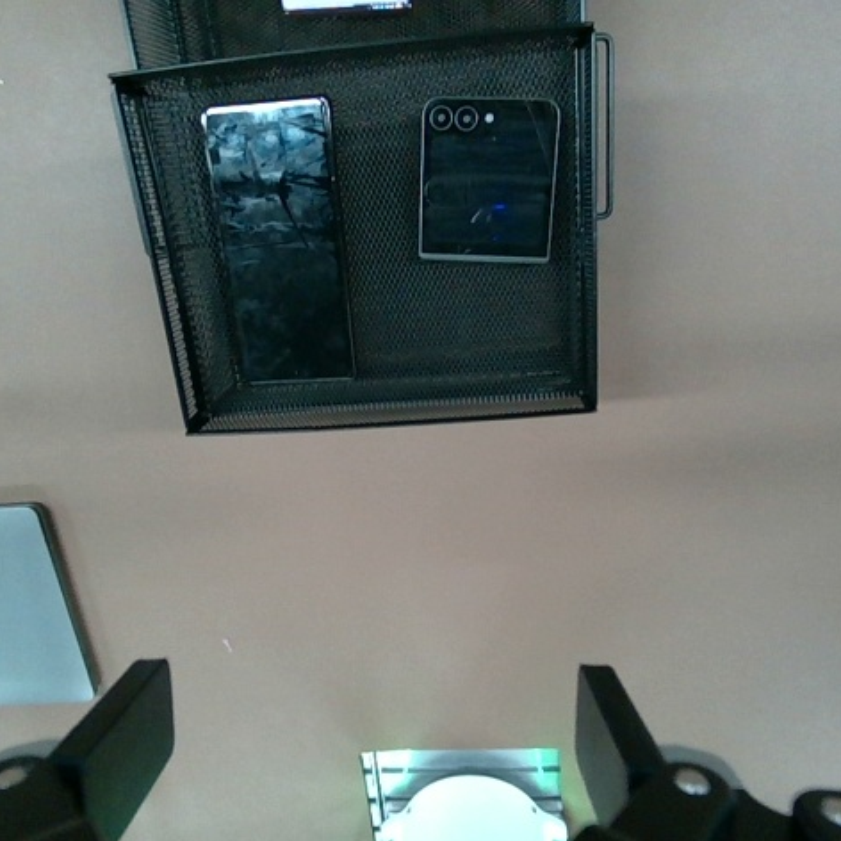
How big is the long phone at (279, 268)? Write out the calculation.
Actual size ≈ 15.9 cm
Endpoints: (265, 104), (289, 379)
Apparent size = √((289 - 265)² + (379 - 104)²) = 276 px
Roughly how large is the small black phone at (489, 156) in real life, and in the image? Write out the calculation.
Actual size ≈ 8.1 cm
Endpoints: (486, 259), (491, 99)
Apparent size = √((491 - 486)² + (259 - 99)²) = 160 px
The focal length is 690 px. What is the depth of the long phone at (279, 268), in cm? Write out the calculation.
Distance from the camera = focal length · actual size / apparent size = 690 · 15.9 / 276 = 39.8 cm
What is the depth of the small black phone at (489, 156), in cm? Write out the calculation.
Distance from the camera = focal length · actual size / apparent size = 690 · 8.1 / 160 = 34.9 cm
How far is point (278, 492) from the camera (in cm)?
59.6
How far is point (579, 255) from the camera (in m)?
0.390
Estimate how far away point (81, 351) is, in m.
0.566
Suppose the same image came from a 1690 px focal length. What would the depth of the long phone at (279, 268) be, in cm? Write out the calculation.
Distance from the camera = focal length · actual size / apparent size = 1690 · 15.9 / 276 = 97.4 cm
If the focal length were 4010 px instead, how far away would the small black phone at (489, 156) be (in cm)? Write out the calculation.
Distance from the camera = focal length · actual size / apparent size = 4010 · 8.1 / 160 = 203.0 cm
